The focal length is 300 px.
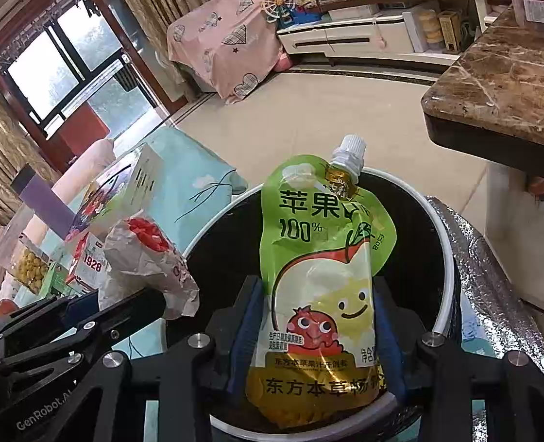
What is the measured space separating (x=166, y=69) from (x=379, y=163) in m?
2.426

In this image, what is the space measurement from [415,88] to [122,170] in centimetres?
125.3

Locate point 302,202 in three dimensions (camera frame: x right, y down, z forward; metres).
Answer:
(0.015, -0.009, 0.142)

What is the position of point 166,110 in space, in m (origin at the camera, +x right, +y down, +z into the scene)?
(-1.125, -1.121, 2.833)

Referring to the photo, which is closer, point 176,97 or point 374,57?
point 374,57

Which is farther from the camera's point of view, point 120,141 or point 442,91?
point 120,141

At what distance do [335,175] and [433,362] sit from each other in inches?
4.31

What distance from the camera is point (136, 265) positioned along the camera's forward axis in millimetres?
154

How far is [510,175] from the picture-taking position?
1.420 feet

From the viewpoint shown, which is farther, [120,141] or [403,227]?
[120,141]

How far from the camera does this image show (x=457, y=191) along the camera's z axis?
30.09 inches

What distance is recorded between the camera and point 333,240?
0.429 ft

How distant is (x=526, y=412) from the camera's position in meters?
0.040

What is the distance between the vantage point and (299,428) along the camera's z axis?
117 mm

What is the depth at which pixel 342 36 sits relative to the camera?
1.423 metres

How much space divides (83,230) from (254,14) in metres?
2.030

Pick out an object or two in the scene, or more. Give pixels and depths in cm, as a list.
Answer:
- bin [444,262]: 13.7 cm

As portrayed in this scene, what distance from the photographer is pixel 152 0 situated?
2070 mm
